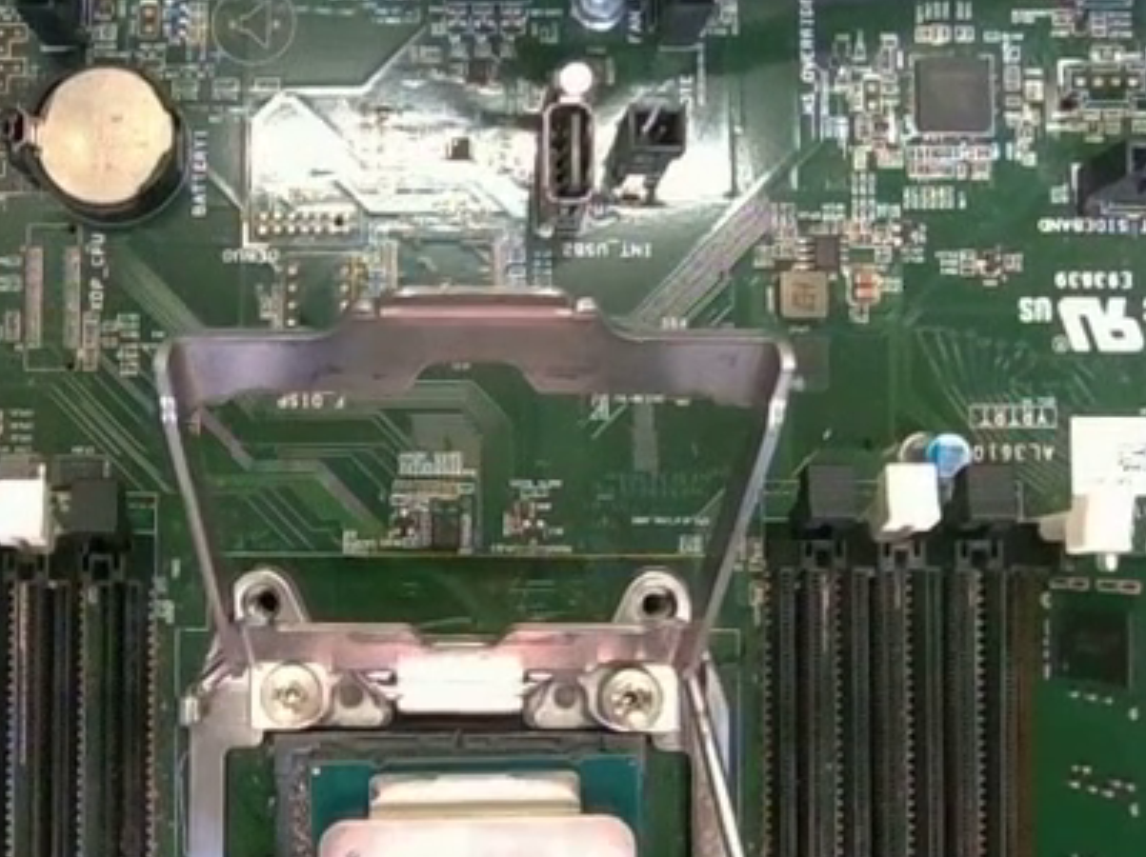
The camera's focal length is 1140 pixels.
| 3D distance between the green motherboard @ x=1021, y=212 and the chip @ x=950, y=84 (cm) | 2 |
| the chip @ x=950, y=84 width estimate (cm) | 1 |
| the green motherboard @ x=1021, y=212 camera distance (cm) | 16 |
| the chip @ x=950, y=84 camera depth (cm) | 16 |
